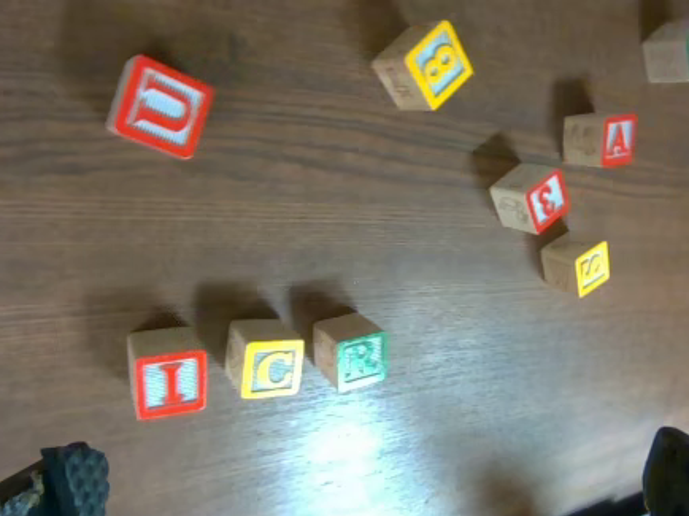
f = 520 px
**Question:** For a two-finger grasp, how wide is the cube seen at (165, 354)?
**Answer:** 3.2 cm.

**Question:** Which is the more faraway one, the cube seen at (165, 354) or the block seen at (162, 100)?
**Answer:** The cube.

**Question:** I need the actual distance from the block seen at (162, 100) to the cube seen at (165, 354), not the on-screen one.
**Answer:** 10.6 cm.

